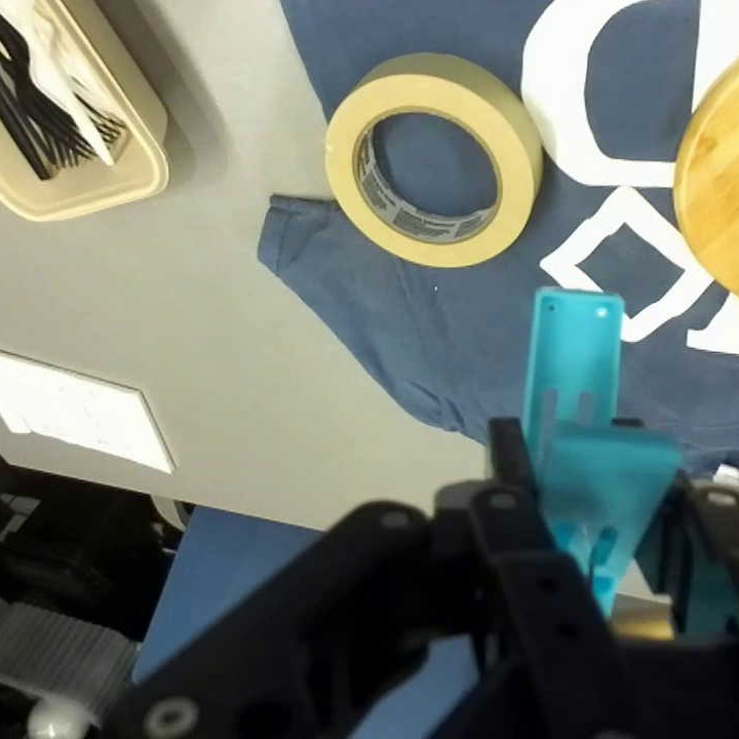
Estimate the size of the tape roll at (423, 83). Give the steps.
Real span ≈ 10.9 cm
Edges: (353, 91), (519, 231)
Apparent span = √((519 − 353)² + (231 − 91)²) = 217 px
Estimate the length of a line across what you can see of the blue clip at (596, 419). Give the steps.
Real span ≈ 5.9 cm
Edges: (567, 292), (629, 563)
Apparent span = √((629 − 567)² + (563 − 292)²) = 278 px
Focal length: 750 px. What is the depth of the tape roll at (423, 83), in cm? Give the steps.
Distance = focal length × real span / apparent span = 750 × 10.9 / 217 = 37.7 cm
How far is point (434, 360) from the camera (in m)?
0.528
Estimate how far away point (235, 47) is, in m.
0.408
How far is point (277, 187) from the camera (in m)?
0.473
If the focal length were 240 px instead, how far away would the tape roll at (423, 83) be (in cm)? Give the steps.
Distance = focal length × real span / apparent span = 240 × 10.9 / 217 = 12.1 cm
